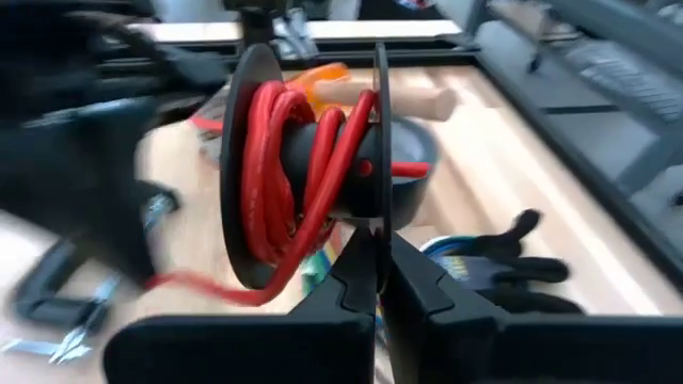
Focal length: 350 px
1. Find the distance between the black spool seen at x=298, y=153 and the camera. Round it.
11 centimetres.
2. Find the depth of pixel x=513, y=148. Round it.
46 centimetres.
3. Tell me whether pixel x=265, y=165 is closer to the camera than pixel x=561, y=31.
Yes.
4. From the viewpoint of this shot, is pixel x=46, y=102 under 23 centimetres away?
Yes.
